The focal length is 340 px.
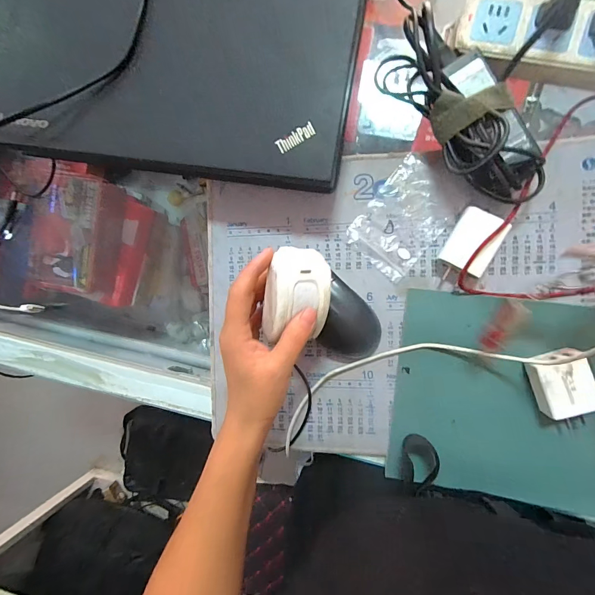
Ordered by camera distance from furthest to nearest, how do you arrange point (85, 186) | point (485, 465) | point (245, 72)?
point (85, 186), point (485, 465), point (245, 72)

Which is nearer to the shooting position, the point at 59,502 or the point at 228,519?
the point at 228,519

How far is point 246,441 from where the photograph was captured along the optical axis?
0.26 meters

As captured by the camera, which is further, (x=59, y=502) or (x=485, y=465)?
(x=59, y=502)

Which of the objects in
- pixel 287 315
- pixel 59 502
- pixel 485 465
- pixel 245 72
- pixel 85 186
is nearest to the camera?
pixel 287 315

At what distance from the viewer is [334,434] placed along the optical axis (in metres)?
0.35

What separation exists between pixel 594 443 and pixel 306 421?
26.1 centimetres

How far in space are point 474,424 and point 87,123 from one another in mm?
447

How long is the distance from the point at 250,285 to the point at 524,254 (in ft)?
0.82

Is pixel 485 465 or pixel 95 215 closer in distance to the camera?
pixel 485 465

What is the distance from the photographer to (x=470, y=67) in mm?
276

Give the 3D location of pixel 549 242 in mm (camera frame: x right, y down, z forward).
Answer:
(226, -49, 308)

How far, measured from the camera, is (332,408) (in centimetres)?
34.9

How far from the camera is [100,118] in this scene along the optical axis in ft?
1.00

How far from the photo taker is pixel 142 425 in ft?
4.37

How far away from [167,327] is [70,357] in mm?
255

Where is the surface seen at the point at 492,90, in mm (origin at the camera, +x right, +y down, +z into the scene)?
(152, -162, 268)

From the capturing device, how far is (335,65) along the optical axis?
0.883 feet

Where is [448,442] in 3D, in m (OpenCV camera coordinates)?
(0.144, 0.137, 0.327)

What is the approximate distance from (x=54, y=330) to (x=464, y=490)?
620mm

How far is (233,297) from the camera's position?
0.817 ft

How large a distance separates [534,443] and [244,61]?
1.390ft

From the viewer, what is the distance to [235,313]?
25.1 cm
